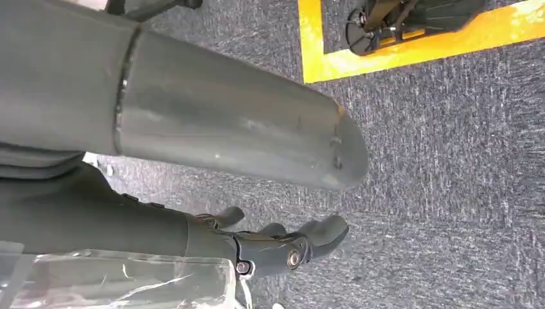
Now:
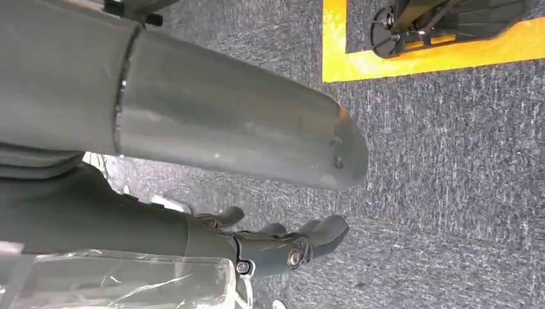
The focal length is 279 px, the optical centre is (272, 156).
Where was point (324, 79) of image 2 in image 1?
[306, 80]
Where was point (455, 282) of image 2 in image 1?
[446, 266]
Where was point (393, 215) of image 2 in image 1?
[382, 207]
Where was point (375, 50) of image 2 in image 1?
[351, 49]
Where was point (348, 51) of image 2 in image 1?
[326, 52]
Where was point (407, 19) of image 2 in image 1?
[377, 17]
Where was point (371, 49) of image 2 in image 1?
[347, 48]
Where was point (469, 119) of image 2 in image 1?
[445, 107]
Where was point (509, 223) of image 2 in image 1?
[490, 203]
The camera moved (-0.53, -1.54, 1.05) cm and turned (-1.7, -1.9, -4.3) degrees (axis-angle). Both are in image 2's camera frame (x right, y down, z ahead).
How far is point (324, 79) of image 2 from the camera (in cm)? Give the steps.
Match in image 1: (306, 80)
Lens distortion: small
With the camera's turn undone = (306, 80) rotated by (1.7, 1.9, 4.3) degrees = (322, 74)
Parallax in y = 74 - 79 = -5 px, too small to triangulate
Depth by eye ≈ 69.9 cm
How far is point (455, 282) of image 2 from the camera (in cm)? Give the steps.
Match in image 1: (446, 266)
Lens distortion: small
With the camera's turn undone = (446, 266) rotated by (1.7, 1.9, 4.3) degrees = (448, 272)
Parallax in y = 272 - 282 = -10 px
Pixels from centre = 272 - 156 = 116 px
Depth = (focal length * move down - pixels from centre * move ahead) / parallax = (279 * (-1.54) - 116 * 1.05) / (-10) = (-429.66 - 121.8) / (-10) = -551.46 / (-10) = 55.1 cm
